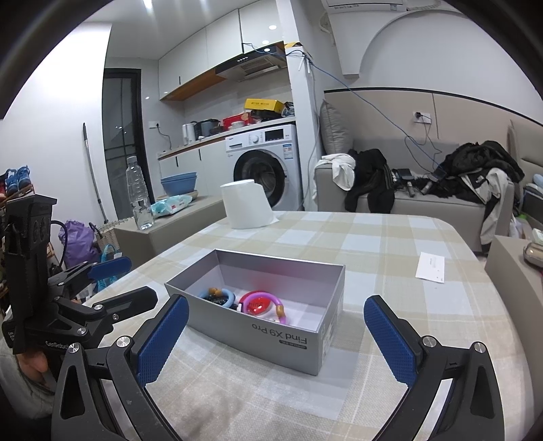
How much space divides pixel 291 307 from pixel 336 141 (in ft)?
4.554

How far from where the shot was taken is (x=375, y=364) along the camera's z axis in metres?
0.154

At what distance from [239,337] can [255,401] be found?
0.211 feet

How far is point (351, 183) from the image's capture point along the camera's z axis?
1105mm

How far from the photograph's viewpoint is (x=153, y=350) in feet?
0.207

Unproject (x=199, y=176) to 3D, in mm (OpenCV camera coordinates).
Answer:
(-774, -582, 1909)

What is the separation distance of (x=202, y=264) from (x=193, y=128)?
6.651 feet

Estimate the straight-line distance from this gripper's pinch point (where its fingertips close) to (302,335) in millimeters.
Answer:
41

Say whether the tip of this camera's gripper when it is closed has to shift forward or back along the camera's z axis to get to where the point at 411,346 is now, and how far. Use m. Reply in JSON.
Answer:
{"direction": "back", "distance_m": 0.074}

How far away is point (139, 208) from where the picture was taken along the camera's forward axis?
1.648ft

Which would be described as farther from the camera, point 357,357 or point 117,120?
point 117,120

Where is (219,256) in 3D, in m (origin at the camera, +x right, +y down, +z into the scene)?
(-0.083, 0.029, 0.289)

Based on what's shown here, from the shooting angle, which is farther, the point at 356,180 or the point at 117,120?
the point at 117,120

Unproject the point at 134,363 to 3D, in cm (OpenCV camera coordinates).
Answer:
(-5.2, 4.6, 5.2)

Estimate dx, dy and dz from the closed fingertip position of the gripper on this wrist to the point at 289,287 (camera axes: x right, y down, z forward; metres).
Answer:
(0.013, 0.028, 0.123)

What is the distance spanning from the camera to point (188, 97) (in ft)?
7.029

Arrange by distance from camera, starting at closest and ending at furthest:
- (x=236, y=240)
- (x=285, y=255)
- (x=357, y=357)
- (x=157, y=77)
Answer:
(x=357, y=357)
(x=285, y=255)
(x=236, y=240)
(x=157, y=77)

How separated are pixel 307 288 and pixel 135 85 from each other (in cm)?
282.2

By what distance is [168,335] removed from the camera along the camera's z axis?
0.076 metres

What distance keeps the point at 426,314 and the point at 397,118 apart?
1800mm

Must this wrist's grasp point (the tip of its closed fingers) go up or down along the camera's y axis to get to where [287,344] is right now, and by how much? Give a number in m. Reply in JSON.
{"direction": "down", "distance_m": 0.050}

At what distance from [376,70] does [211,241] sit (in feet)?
6.406

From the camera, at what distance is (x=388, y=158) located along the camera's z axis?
58.46 inches

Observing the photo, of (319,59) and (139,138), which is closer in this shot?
(319,59)

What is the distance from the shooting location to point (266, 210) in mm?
568

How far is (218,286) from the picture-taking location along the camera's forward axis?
11.63 inches

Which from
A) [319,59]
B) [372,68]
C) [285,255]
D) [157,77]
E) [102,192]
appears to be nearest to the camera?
[285,255]
